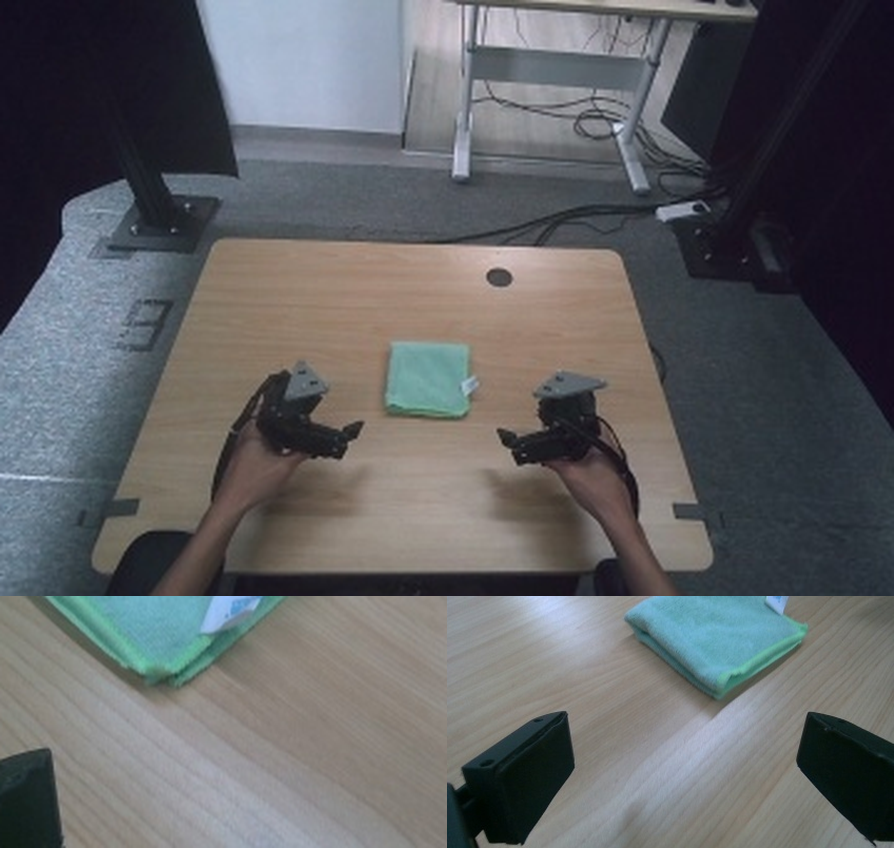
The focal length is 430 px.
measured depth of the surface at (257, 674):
19 cm
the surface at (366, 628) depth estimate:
21 cm
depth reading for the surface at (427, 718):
18 cm
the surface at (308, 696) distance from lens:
19 cm
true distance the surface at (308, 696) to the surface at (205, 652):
5 cm
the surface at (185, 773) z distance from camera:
17 cm
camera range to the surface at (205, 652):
19 cm
